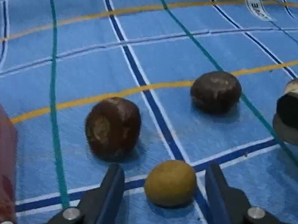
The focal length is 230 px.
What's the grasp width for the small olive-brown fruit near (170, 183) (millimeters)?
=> 28 millimeters
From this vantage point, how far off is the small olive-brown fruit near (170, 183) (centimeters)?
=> 11.0 centimeters
